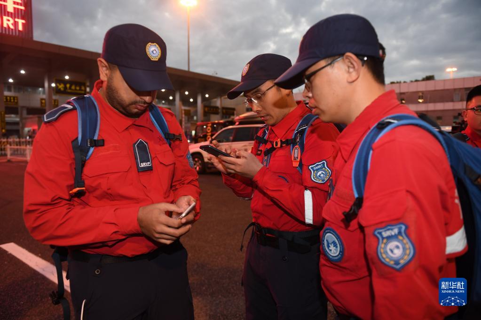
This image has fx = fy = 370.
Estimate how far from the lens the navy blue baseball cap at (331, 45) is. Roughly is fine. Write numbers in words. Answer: Ninety-one centimetres
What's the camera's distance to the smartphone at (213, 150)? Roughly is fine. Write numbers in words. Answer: One hundred thirty-seven centimetres
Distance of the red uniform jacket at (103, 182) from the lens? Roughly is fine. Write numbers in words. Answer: One hundred thirteen centimetres
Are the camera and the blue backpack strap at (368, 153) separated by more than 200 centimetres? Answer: No
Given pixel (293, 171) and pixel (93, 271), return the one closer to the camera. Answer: Pixel (93, 271)
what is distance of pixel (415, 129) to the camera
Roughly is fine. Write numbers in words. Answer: Seventy-seven centimetres
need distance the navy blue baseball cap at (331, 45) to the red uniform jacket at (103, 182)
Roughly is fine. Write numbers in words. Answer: Seventy-seven centimetres
